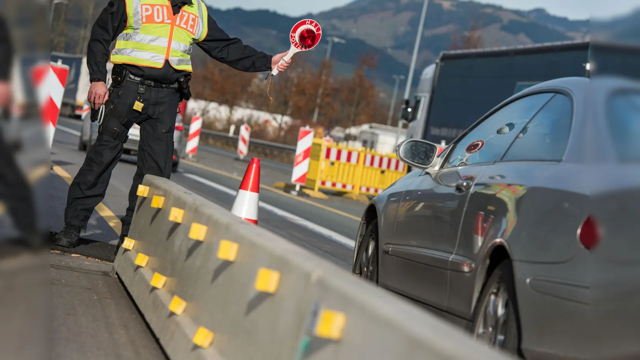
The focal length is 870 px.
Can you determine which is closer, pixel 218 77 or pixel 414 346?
pixel 414 346

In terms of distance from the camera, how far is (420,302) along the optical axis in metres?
4.59

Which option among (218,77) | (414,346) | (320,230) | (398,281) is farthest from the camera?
(218,77)

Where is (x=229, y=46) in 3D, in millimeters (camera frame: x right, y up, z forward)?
(-731, 1079, 7043)

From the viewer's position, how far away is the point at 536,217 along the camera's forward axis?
10.9 ft

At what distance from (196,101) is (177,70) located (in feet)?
236

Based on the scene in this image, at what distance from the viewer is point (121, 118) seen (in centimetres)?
647

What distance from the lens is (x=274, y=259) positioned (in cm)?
322

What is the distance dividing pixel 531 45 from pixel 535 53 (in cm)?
72

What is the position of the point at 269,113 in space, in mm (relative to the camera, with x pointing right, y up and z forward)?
(-3702, 4941, 64375)

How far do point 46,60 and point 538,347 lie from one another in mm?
2116

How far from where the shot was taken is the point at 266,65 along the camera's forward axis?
693 centimetres

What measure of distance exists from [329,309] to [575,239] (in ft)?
3.07

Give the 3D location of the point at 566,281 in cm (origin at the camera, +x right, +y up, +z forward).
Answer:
(84, -35, 298)

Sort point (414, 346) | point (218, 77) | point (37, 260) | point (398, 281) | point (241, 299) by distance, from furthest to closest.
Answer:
1. point (218, 77)
2. point (398, 281)
3. point (241, 299)
4. point (414, 346)
5. point (37, 260)

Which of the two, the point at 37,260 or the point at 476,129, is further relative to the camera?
the point at 476,129

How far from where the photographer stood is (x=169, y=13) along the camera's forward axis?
21.5 ft

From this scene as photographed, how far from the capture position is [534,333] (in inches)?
122

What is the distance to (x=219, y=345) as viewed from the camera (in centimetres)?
351

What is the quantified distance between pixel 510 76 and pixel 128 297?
1631cm

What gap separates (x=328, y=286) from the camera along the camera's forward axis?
104 inches

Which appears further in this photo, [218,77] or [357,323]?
[218,77]

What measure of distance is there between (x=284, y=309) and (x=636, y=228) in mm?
1289
